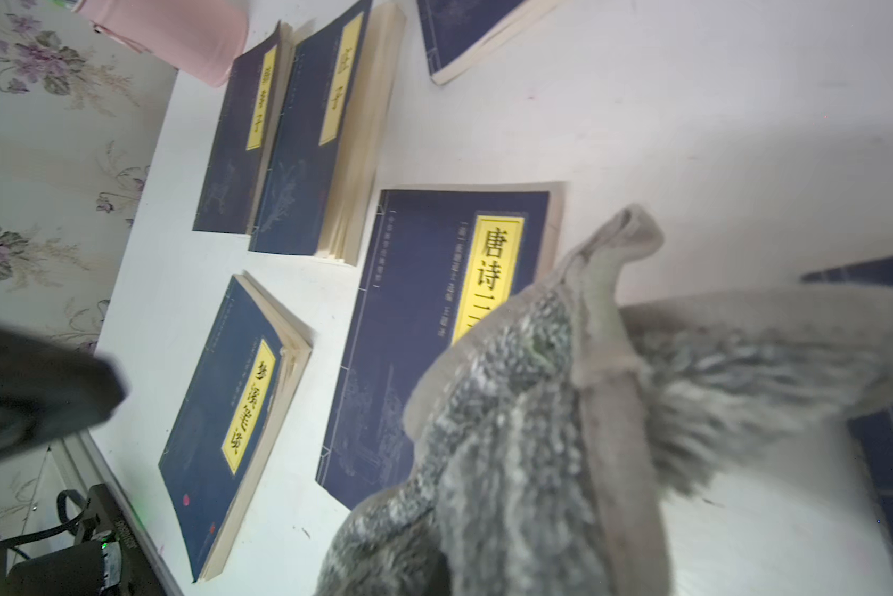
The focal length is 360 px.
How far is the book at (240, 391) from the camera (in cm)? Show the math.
Real span: about 19.4 cm
Edge pixels: (183, 537), (275, 303)
Span in pixels = sqrt((275 - 183)^2 + (537 - 303)^2) = 251 px
Depth = focal length * real span / span in pixels = 360 * 19.4 / 251 = 27.8 cm
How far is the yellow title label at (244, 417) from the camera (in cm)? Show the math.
Real span: about 9.3 cm
Edge pixels: (228, 464), (270, 349)
Span in pixels = sqrt((270 - 228)^2 + (464 - 349)^2) = 122 px
Depth = focal length * real span / span in pixels = 360 * 9.3 / 122 = 27.4 cm
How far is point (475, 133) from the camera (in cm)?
22.2
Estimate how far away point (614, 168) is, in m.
0.176
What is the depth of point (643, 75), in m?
0.176
